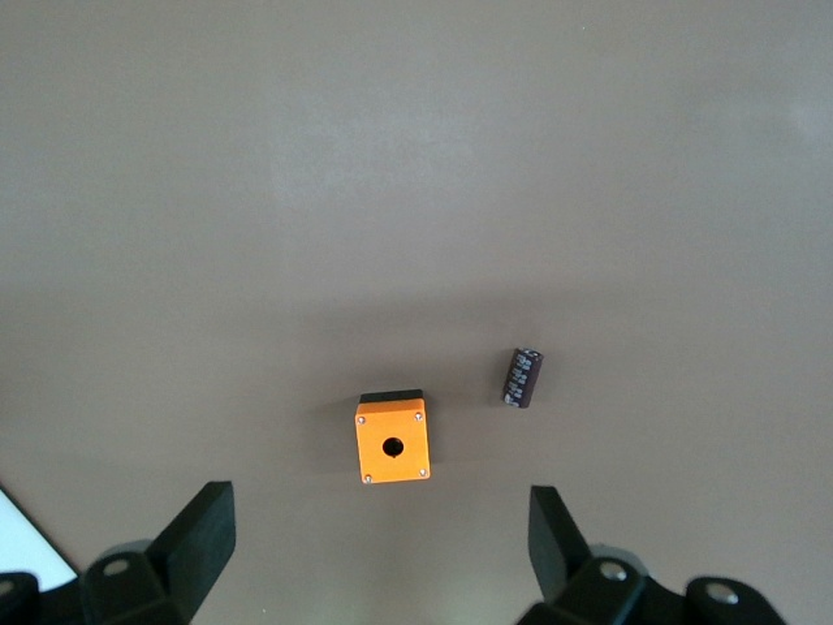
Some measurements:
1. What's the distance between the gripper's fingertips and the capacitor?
402 millimeters
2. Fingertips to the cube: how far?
376 millimeters
